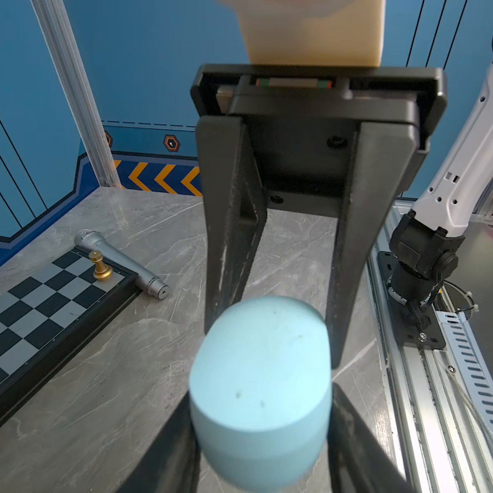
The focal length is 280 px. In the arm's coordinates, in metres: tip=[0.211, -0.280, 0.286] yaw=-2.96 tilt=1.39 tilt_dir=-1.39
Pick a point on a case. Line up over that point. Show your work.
Case: at (260, 341)
Spot straight below the gripper: (262, 401)
Gap right in the image ≈ 0.000 m
Gap up in the image ≈ 0.004 m
Image right, in the arm's axes = (cos(yaw), sin(yaw)) = (cos(-2.96), sin(-2.96)) = (-0.984, -0.181)
Image up, in the arm's axes = (-sin(yaw), cos(yaw)) = (0.181, -0.984)
Move = gap right * image right + gap up * image up = 0.000 * (-0.984, -0.181) + 0.004 * (0.181, -0.984) = (0.001, -0.004) m
Goal = tip + move = (0.211, -0.280) + (0.001, -0.004) = (0.212, -0.284) m
Length of the move = sqrt(0.001^2 + (-0.004)^2) = 0.004 m
Lined up before moving (within 0.02 m)? 0.004 < 0.02, so yes
